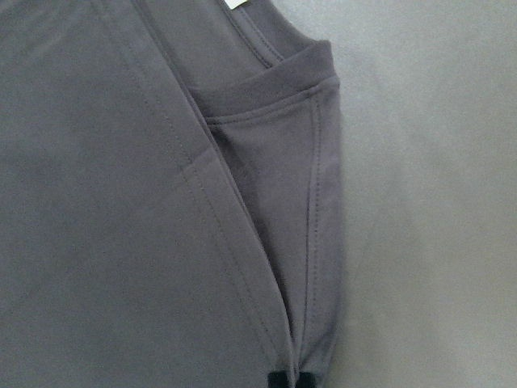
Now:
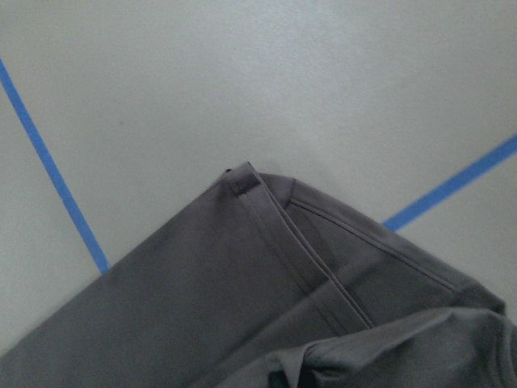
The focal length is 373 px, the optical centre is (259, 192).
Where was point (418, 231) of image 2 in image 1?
out of view
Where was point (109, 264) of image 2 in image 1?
out of view
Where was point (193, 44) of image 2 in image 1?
out of view
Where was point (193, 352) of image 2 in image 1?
out of view
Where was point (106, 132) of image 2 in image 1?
out of view
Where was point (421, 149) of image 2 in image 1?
out of view
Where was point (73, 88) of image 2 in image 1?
out of view
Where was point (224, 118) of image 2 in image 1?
out of view
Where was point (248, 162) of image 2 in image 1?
out of view
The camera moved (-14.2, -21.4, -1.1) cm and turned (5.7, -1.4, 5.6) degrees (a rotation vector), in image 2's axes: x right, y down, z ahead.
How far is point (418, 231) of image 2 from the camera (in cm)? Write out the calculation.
Match in image 1: out of view, so can't triangulate
Depth by eye ~ 24.5 cm
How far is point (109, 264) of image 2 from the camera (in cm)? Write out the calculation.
Match in image 1: out of view, so can't triangulate
Depth by eye ~ 28.7 cm
